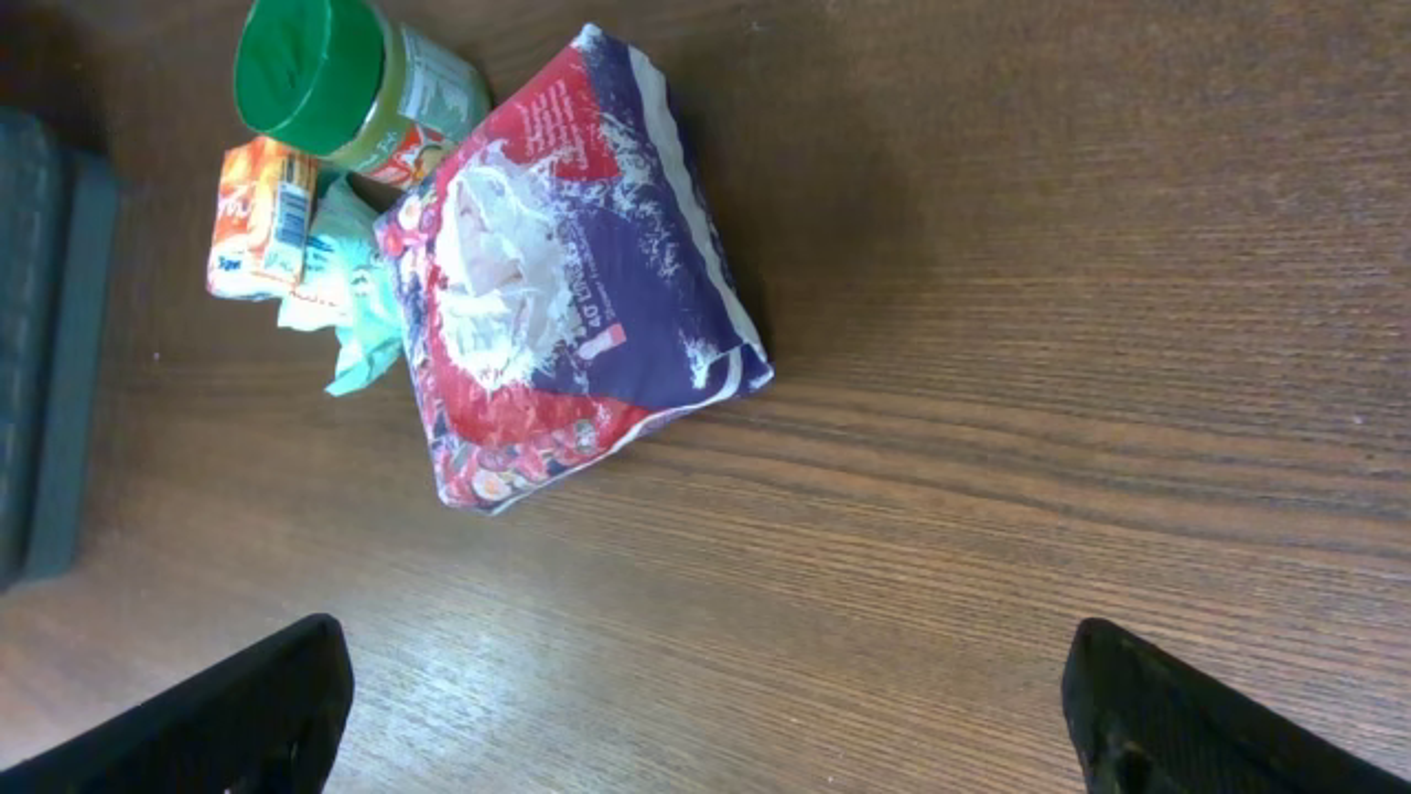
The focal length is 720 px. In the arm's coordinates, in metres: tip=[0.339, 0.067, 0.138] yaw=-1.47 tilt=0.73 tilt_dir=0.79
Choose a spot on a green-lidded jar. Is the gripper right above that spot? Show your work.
Green-lidded jar: pixel (356, 91)
Going straight down, the gripper lands at: (932, 556)
Offset right in the image ≈ -0.197 m
Offset up in the image ≈ 0.171 m
Image right, in the arm's axes = (cos(yaw), sin(yaw)) = (cos(-1.47), sin(-1.47)) = (0.101, -0.995)
Image up, in the arm's axes = (-sin(yaw), cos(yaw)) = (0.995, 0.101)
Move = offset right × image right + offset up × image up = -0.197 × (0.101, -0.995) + 0.171 × (0.995, 0.101) = (0.150, 0.213) m
New position = tip + move = (0.339, 0.067) + (0.150, 0.213) = (0.489, 0.280) m
Distance to move = √(0.150² + 0.213²) = 0.261 m
Lined up (within 0.02 m)? 0.261 ≥ 0.02, so no
